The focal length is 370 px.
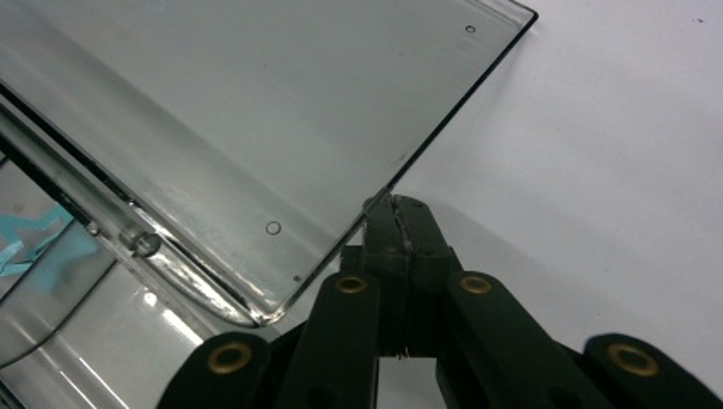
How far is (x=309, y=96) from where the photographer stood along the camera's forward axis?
0.410 ft

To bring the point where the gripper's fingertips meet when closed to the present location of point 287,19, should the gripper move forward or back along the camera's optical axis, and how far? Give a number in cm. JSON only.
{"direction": "forward", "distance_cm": 2.0}

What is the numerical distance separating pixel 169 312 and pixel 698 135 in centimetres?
16.8

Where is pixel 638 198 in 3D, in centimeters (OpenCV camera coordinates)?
(8.2, -0.2, 10.8)

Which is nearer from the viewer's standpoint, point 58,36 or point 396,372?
point 396,372

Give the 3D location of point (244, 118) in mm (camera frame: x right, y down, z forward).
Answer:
(-39, -29, 125)

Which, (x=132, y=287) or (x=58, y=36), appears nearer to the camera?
(x=132, y=287)

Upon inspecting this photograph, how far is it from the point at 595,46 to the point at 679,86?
0.027 meters

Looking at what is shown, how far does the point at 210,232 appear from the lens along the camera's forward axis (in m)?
0.097

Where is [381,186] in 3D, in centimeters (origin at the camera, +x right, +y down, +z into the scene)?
(0.6, -0.5, 10.3)

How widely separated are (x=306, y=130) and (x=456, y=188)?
0.052 meters

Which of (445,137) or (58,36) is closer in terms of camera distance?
(445,137)

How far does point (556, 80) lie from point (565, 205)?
41mm

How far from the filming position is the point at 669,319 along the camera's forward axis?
0.101 meters

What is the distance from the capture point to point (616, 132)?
0.112m

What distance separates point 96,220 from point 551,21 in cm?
14.2

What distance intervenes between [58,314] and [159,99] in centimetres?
7.7

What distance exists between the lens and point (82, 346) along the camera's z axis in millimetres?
113

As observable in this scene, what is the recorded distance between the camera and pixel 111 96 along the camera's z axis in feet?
0.432

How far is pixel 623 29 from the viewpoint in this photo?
0.390 ft

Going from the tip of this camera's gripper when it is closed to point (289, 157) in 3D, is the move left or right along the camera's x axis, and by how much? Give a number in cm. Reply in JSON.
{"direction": "left", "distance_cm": 3.2}

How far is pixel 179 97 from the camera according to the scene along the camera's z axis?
0.424 ft

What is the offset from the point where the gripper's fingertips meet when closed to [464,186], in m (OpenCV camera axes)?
(0.023, -0.012, 0.002)

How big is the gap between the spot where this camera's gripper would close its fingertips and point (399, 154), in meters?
0.023

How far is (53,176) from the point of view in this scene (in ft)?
0.255
